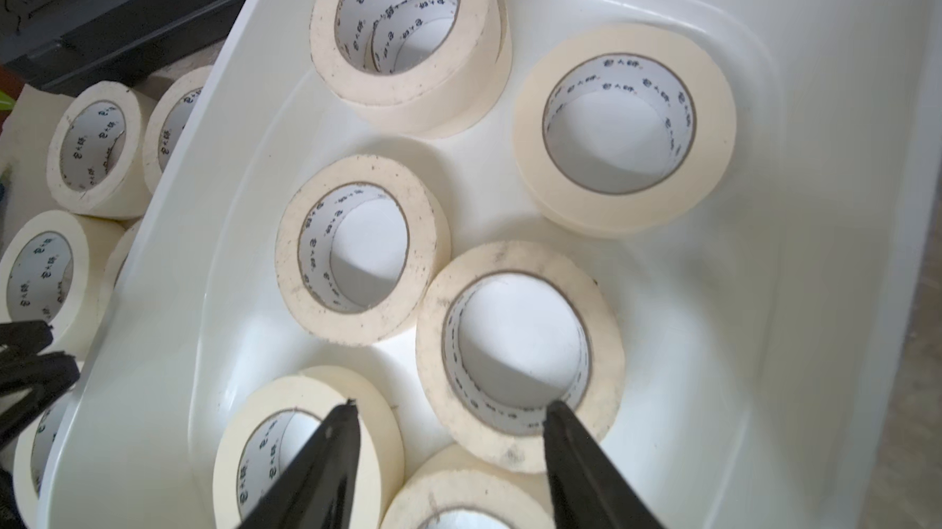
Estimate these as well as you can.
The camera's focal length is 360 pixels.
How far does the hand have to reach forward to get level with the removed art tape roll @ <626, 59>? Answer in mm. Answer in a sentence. The axial distance from the jaws to the removed art tape roll @ <626, 59> is 166 millimeters.
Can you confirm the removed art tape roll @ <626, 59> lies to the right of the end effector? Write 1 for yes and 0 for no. 1
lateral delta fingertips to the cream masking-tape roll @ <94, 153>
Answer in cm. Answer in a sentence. I need to move sideways to line up with the cream masking-tape roll @ <94, 153>, and the move is 35.1 centimeters to the left.
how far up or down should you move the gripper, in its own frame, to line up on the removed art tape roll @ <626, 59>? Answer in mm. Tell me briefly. It's 74 millimeters up in the gripper's frame.
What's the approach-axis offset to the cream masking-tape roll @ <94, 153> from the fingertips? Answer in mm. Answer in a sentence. Projected onto the approach axis, the distance from the fingertips to the cream masking-tape roll @ <94, 153> comes to 277 millimeters.
